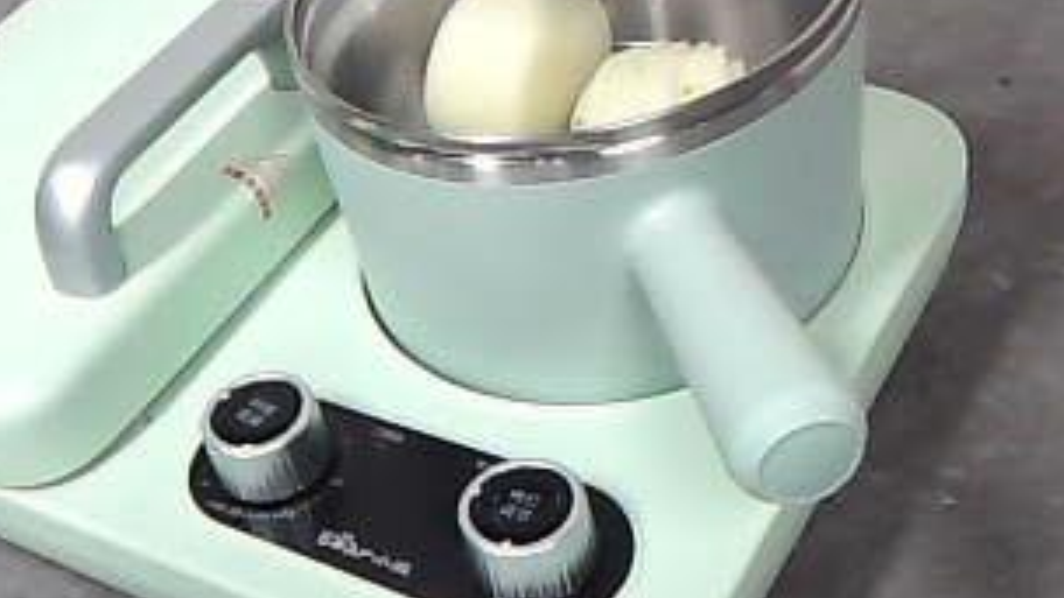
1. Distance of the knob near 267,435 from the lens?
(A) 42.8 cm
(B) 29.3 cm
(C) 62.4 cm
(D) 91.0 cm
(A) 42.8 cm
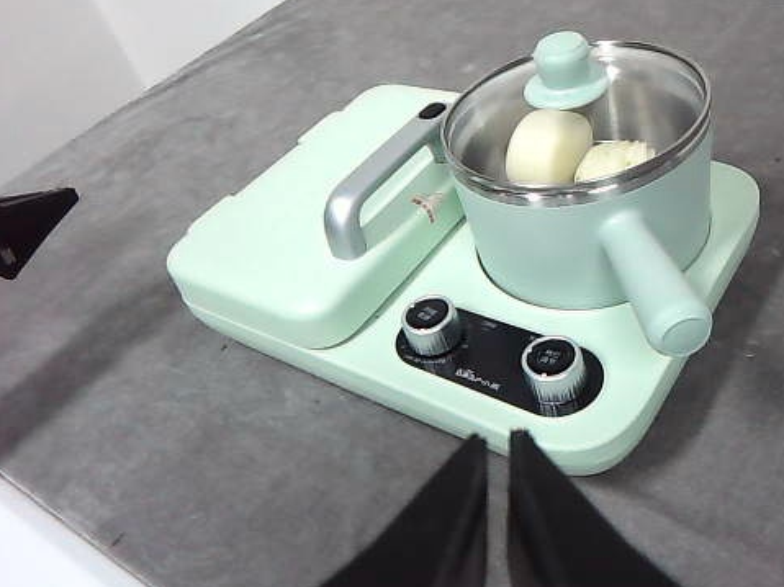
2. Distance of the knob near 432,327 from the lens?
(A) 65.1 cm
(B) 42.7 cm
(B) 42.7 cm
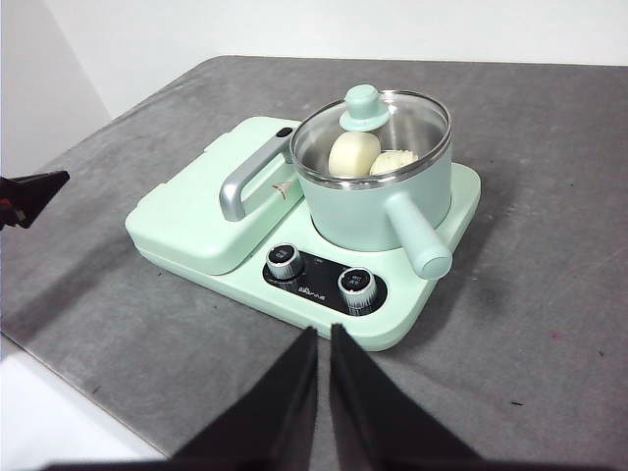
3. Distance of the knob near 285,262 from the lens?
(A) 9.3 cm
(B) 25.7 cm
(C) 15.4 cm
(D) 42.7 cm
(D) 42.7 cm
